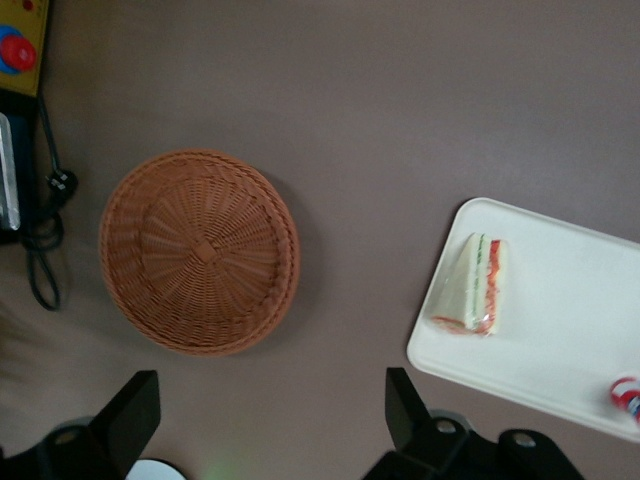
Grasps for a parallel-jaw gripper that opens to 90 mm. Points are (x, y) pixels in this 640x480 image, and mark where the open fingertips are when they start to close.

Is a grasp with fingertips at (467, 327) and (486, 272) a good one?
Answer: No

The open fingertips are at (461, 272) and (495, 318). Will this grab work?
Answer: No

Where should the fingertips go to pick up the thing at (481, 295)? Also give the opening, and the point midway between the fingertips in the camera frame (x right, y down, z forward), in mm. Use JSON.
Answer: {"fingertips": [[446, 295], [506, 305]], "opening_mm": 82, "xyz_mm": [214, 77, 537]}

